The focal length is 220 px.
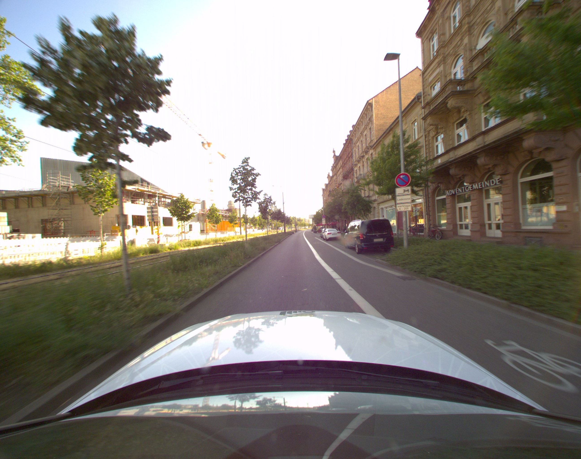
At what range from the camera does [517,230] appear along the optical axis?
10872 millimetres

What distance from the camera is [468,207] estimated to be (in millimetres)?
14337

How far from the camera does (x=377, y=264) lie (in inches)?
334

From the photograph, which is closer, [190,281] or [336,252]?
[190,281]

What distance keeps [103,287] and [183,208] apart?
22910 millimetres

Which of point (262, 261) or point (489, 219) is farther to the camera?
point (489, 219)

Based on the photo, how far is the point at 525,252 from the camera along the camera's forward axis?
4863mm

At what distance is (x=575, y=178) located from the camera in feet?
28.7

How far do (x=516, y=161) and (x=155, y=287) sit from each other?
1589cm

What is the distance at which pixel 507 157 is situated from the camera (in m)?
11.1

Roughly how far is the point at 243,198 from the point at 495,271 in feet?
43.4

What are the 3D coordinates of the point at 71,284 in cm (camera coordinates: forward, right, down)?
(404, -414, 102)

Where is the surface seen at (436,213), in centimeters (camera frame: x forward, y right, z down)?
(1778, 1158, -122)

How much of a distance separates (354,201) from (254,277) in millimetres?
19887

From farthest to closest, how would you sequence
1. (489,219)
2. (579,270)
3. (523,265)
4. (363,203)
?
(363,203) → (489,219) → (523,265) → (579,270)

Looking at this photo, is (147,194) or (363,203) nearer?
(363,203)

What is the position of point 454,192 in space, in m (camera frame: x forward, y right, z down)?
(15.32, 11.25, -2.49)

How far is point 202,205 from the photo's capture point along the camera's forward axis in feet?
217

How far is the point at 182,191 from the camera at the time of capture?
1041 inches

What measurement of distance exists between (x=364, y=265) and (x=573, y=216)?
8.75m

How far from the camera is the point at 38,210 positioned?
41.8 m

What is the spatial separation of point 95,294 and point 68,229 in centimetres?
5465

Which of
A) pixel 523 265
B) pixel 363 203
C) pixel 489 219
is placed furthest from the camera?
pixel 363 203
